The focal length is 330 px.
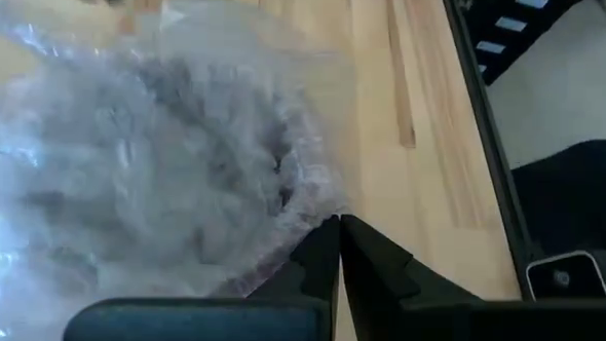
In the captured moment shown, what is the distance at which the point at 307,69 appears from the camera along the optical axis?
27.5 cm

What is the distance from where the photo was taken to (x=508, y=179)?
26.4 centimetres

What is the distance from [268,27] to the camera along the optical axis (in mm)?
288

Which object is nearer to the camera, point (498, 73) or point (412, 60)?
point (412, 60)

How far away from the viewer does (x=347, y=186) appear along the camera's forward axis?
23.2cm

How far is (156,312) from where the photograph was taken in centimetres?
3.4

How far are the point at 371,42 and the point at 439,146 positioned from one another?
4.67 inches

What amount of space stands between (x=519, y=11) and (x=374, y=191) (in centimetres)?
43.5

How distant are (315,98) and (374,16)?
0.439 feet

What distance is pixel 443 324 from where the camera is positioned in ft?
0.14

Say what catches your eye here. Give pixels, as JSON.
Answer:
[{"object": "bubble wrap", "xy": [308, 211]}]

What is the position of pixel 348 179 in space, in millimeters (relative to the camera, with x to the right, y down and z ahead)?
(32, 6, 235)

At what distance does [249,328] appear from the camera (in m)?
0.04

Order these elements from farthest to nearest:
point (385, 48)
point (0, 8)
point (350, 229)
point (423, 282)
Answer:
point (385, 48), point (0, 8), point (350, 229), point (423, 282)

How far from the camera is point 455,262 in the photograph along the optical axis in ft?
0.73

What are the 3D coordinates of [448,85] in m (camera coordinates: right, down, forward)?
(0.135, -0.079, 0.306)

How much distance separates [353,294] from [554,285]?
0.18 metres

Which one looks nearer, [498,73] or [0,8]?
[0,8]
